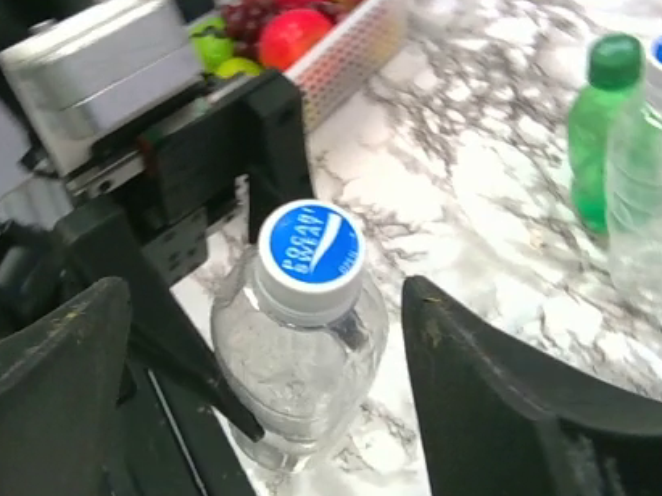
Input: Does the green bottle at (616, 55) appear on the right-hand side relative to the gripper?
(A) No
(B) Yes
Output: B
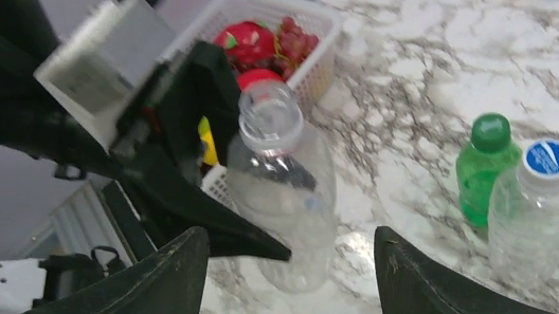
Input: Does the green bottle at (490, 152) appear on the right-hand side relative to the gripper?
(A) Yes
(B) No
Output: A
